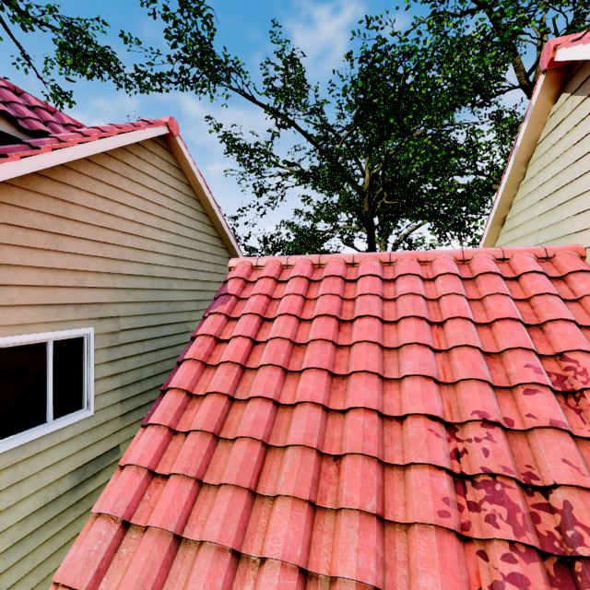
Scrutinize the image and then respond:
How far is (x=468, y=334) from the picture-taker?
3.33 meters

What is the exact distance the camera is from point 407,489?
8.02 feet

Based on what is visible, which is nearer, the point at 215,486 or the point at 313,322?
the point at 215,486

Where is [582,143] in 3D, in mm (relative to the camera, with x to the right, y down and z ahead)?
(3917, -2068, 4023)

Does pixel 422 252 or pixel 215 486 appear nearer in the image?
pixel 215 486

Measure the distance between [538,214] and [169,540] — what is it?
684cm

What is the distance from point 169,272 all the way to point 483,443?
609 cm

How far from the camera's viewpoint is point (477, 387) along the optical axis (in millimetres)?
2879

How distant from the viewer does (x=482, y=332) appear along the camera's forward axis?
135 inches

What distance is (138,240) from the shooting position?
18.4ft

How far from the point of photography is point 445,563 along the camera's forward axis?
6.71 feet

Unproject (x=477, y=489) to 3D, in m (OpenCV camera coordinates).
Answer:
(1.46, 1.55, 2.36)

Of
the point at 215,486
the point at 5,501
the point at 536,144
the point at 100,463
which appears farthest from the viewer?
the point at 536,144

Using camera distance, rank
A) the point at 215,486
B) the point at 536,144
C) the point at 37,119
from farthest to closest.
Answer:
the point at 536,144 > the point at 37,119 > the point at 215,486

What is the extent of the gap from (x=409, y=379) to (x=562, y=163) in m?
4.24

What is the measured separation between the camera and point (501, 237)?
675 centimetres

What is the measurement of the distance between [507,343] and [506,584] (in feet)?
6.73

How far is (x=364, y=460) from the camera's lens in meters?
2.62

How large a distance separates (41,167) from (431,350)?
17.4 ft

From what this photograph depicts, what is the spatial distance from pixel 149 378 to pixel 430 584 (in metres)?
5.47

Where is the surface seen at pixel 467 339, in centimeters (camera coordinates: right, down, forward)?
(191, 50, 327)

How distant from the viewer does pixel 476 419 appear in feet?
8.76

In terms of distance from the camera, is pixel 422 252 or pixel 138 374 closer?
pixel 422 252
